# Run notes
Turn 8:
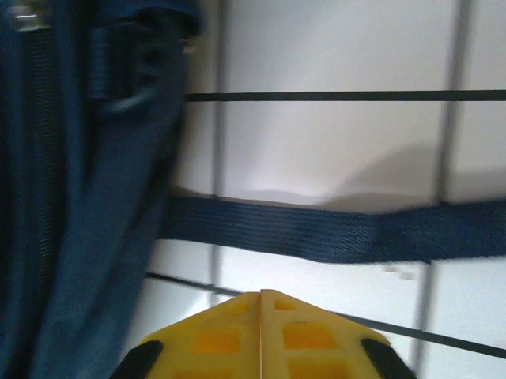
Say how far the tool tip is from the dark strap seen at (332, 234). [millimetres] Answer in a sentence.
The gap between the jaw tips and the dark strap seen at (332, 234) is about 58 millimetres.

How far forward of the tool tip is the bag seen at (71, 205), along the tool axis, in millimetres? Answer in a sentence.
Counting only the direction the gripper points, the bag seen at (71, 205) is ahead of the jaw tips by 45 millimetres.

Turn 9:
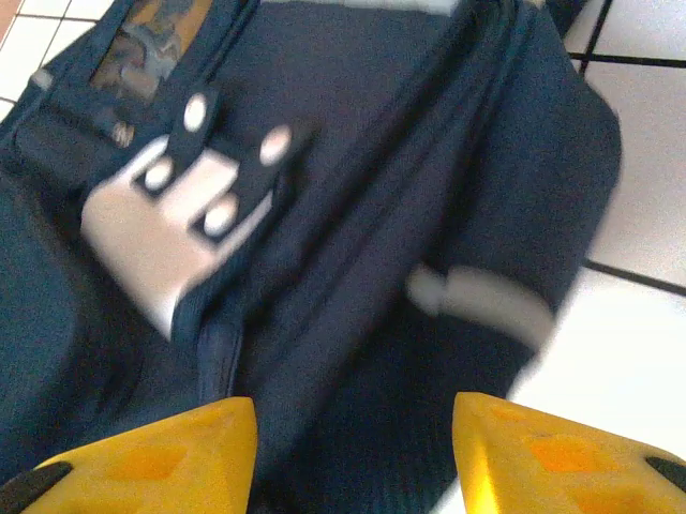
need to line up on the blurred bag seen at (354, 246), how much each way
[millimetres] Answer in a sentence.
Aligning the claw with the blurred bag seen at (354, 246) in the end effector's frame takes 2 millimetres to the right and 12 millimetres up.

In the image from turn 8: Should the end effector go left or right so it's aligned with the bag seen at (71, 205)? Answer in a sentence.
With respect to the fingers, the bag seen at (71, 205) is located on the left.

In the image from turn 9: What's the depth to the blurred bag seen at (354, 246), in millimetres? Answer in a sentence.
Relative to the camera, the blurred bag seen at (354, 246) sits at a depth of 145 millimetres.

